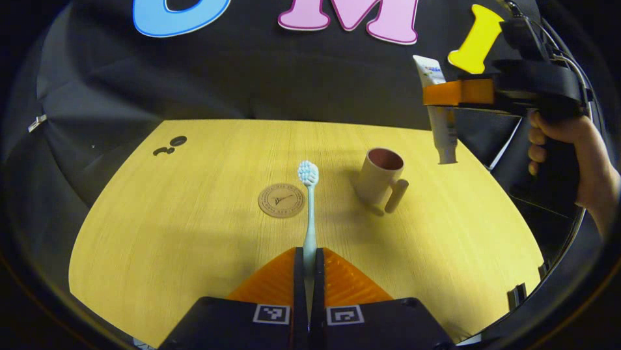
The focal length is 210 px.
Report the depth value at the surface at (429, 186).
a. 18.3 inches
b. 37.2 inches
a. 18.3 inches
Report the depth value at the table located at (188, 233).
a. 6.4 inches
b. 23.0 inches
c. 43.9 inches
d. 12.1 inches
d. 12.1 inches
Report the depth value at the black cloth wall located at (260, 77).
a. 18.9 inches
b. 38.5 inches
a. 18.9 inches
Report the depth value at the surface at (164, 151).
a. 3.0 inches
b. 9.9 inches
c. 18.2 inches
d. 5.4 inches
c. 18.2 inches
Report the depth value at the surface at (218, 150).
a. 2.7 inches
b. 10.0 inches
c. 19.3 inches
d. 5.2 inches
c. 19.3 inches
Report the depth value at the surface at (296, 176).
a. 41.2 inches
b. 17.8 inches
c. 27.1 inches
b. 17.8 inches
